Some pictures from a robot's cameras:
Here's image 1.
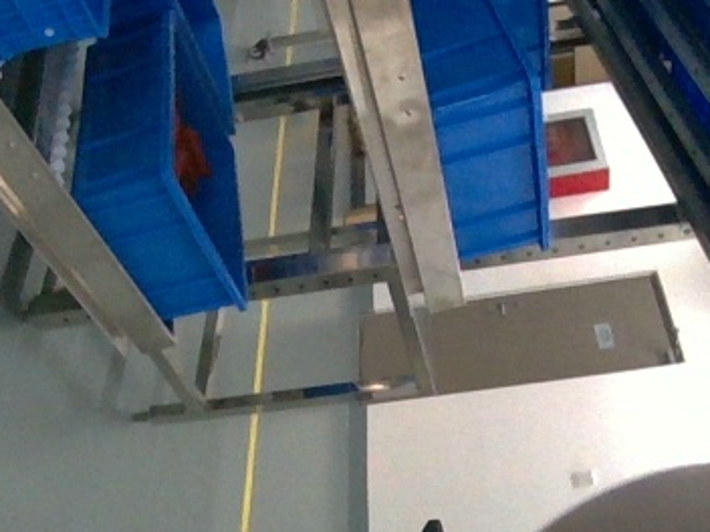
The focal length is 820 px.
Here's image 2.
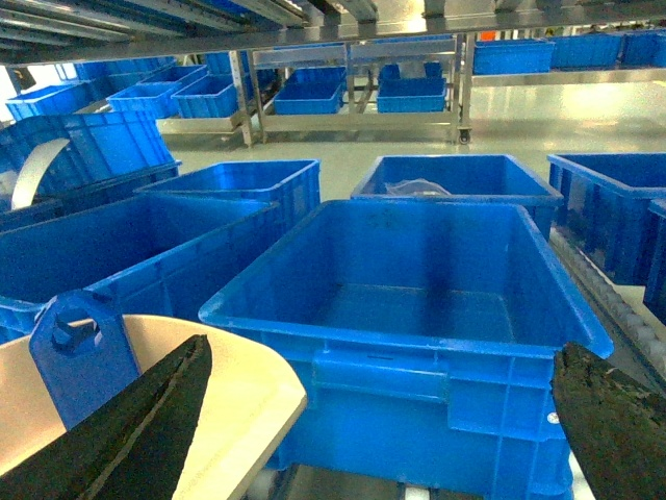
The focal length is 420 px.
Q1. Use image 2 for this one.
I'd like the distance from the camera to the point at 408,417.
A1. 0.34 meters

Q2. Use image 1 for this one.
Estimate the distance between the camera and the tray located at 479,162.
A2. 1.21 meters

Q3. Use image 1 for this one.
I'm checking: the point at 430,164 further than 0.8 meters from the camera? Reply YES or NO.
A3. YES

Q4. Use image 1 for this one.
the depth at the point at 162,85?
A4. 1.44 meters

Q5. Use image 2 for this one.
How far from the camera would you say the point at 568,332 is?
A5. 0.35 meters

